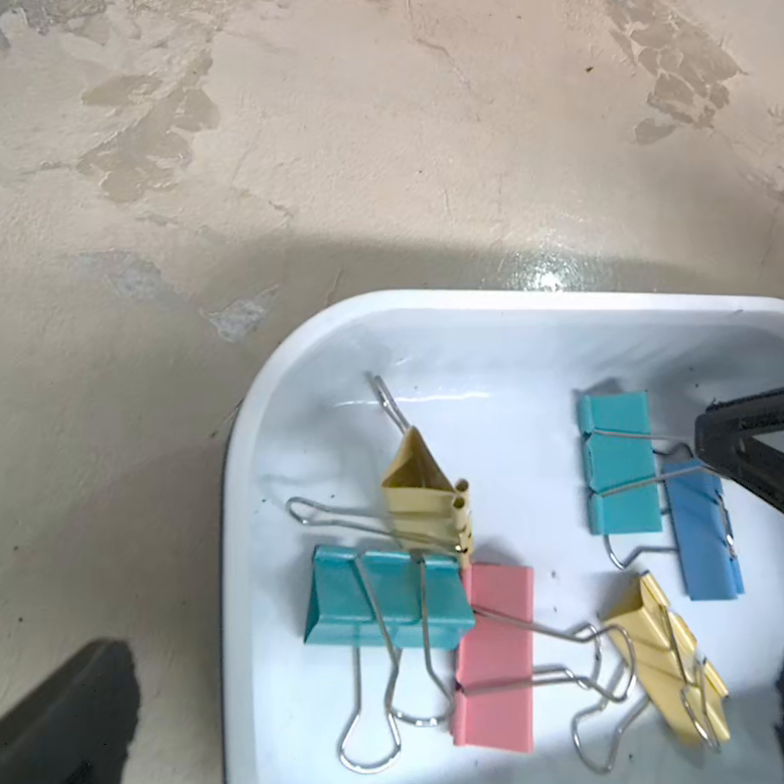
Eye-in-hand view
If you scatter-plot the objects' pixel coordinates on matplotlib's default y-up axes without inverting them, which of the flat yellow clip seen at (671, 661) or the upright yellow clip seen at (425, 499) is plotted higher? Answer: The flat yellow clip
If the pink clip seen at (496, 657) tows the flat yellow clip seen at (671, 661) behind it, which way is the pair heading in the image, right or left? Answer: Left
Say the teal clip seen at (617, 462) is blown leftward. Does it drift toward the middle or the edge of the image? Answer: The middle
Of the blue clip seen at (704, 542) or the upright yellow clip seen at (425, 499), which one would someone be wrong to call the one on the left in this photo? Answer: The blue clip
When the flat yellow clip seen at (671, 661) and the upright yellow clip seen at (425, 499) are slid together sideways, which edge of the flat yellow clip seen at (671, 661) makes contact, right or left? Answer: Left
